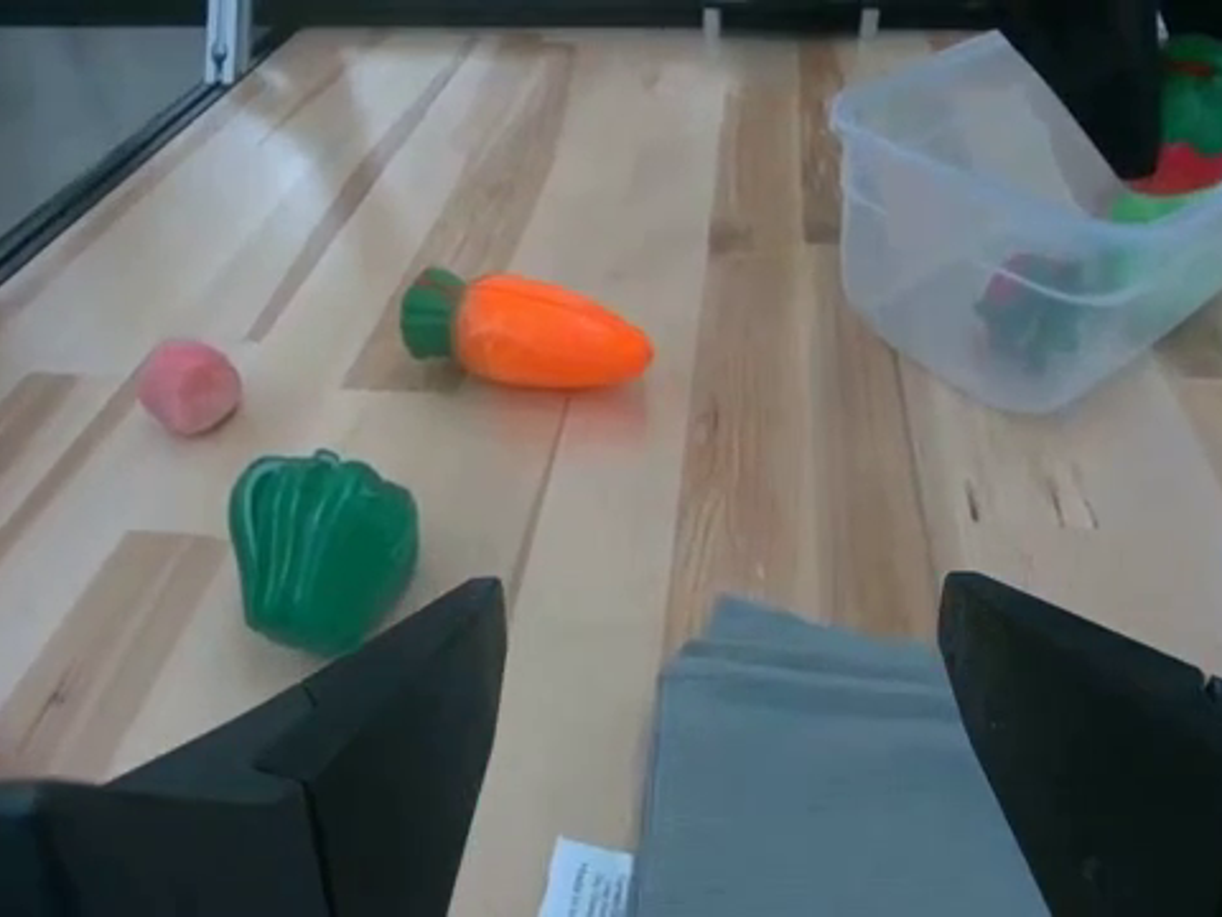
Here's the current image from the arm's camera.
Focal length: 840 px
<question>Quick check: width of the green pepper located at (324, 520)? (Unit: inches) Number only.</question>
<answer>1.8</answer>
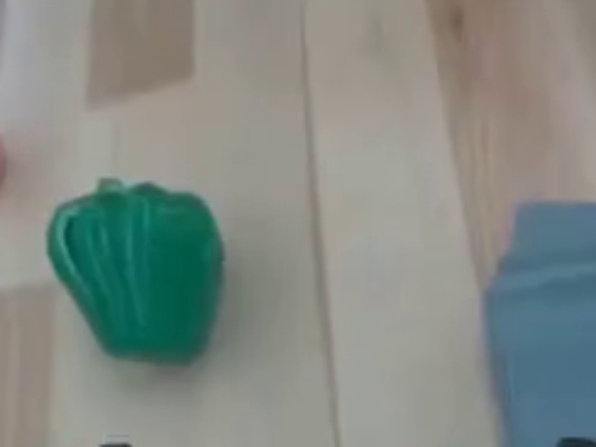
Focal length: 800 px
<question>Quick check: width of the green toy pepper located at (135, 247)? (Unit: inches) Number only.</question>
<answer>2.0</answer>
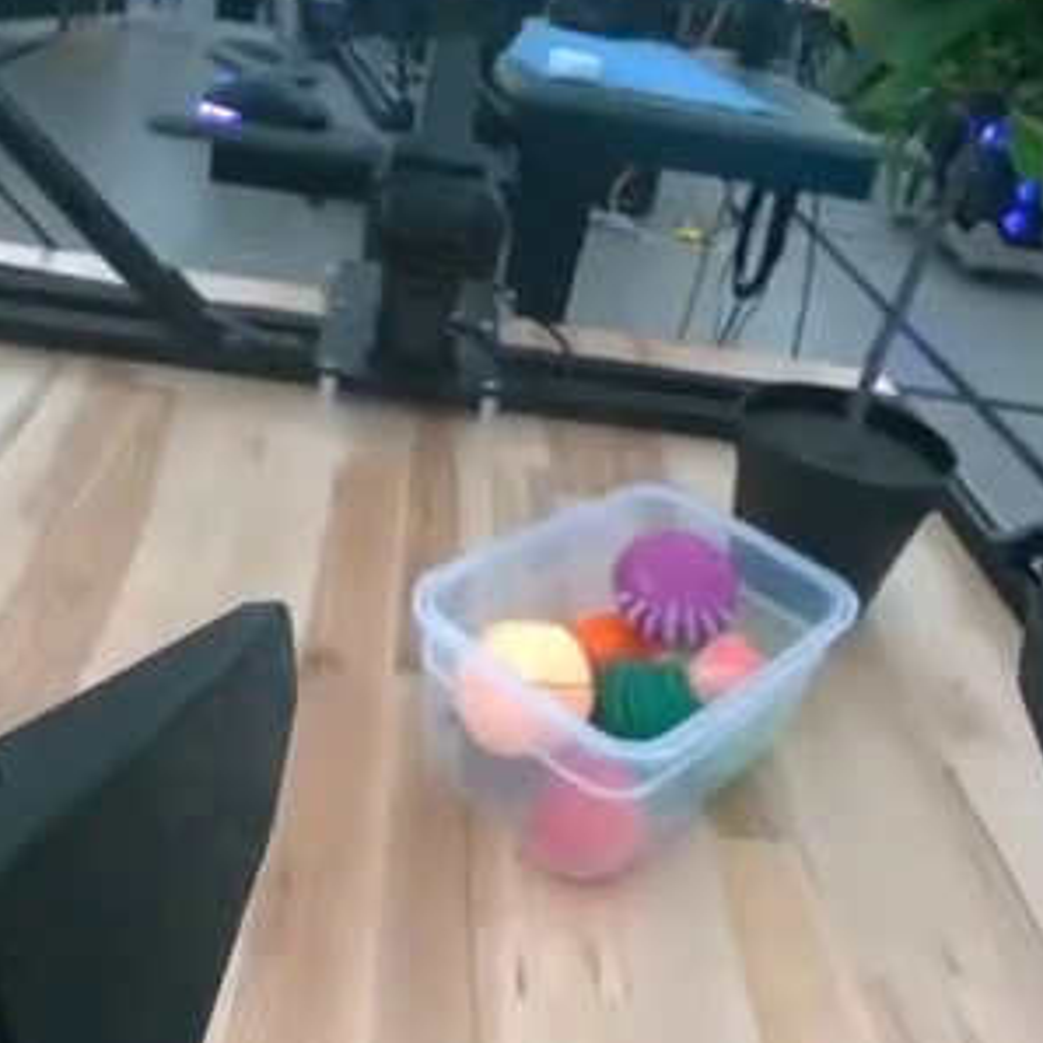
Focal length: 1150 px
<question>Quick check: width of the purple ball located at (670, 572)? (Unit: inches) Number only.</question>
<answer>2.1</answer>
